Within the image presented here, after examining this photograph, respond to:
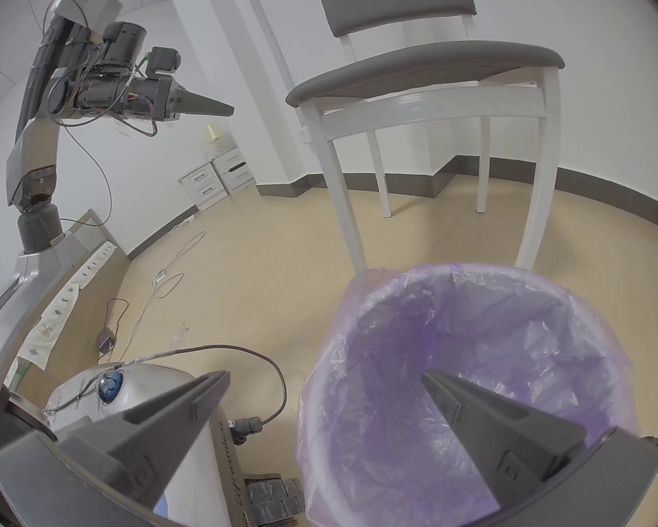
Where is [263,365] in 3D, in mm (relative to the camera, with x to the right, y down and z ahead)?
(-148, 232, 434)

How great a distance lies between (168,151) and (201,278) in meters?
2.025

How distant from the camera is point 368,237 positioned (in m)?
0.692

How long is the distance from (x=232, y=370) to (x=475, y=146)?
3.921 feet

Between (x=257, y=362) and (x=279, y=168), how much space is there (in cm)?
110.3

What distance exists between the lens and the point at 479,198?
0.579 meters

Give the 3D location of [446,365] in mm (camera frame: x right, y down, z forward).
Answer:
(138, 118, 211)

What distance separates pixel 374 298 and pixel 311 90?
0.267 metres

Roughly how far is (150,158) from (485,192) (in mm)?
2868

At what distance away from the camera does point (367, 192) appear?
3.233ft

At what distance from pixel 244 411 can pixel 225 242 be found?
3.098 ft

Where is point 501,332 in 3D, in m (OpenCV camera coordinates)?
(0.156, 0.061, 0.152)

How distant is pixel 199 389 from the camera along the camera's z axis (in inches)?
2.60

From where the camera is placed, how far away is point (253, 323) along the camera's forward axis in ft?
1.796

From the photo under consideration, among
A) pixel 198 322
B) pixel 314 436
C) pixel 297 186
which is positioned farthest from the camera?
pixel 297 186

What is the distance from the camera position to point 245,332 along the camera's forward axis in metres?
0.534

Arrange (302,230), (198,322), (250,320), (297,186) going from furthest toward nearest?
(297,186)
(302,230)
(198,322)
(250,320)

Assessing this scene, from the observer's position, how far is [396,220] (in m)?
0.720

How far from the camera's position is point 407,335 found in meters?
0.203

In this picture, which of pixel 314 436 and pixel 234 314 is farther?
pixel 234 314

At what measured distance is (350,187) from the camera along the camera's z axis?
3.522 ft

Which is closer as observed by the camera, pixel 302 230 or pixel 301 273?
pixel 301 273

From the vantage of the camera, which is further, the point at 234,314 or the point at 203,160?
the point at 203,160
